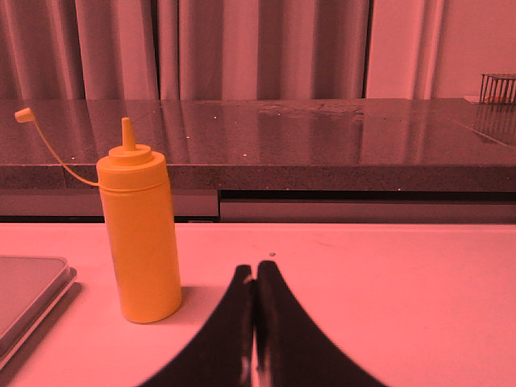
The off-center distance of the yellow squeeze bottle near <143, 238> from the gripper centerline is 10.8 centimeters to the left.
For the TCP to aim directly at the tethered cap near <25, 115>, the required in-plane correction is 18.3 centimeters to the left and 1.1 centimeters up.
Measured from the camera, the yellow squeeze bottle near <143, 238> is 36.4 centimeters away.
